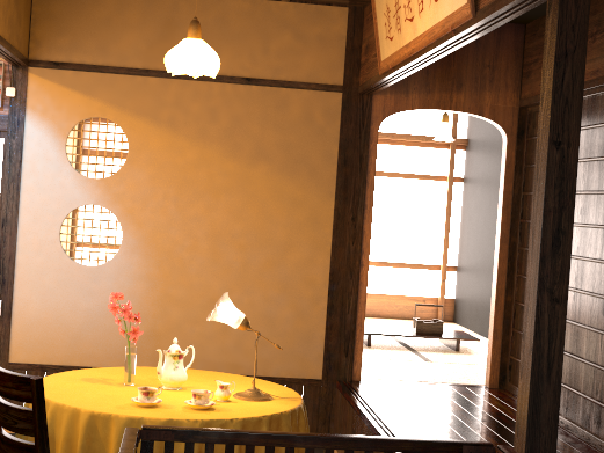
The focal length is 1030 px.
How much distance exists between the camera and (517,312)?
723 cm

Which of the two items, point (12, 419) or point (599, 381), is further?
point (599, 381)

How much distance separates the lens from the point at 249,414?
181 inches

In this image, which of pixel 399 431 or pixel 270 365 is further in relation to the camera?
pixel 270 365

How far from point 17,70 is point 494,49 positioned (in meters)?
3.29

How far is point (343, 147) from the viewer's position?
7133mm

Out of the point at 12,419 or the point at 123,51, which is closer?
the point at 12,419

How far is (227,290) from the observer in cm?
708

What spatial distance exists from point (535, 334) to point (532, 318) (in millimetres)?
53

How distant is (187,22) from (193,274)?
1721mm

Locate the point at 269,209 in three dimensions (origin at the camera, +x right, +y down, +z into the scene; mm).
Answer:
(-225, -121, 7097)

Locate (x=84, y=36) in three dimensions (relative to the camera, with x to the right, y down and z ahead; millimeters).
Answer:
(-1475, -1286, 6920)

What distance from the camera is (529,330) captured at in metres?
3.34

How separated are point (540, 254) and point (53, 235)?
4.39 m

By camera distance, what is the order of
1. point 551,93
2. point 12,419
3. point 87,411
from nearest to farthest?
point 551,93 → point 12,419 → point 87,411

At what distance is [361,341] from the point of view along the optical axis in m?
7.20

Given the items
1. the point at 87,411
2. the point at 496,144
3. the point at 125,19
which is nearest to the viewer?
the point at 87,411

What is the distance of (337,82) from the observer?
7.12m

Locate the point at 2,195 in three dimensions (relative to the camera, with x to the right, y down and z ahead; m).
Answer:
(-2.02, -0.21, 6.90)

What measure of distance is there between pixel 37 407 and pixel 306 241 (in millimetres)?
3611

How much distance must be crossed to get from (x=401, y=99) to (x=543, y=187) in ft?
13.0

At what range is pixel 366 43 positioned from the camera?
273 inches

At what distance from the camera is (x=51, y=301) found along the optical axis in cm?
695
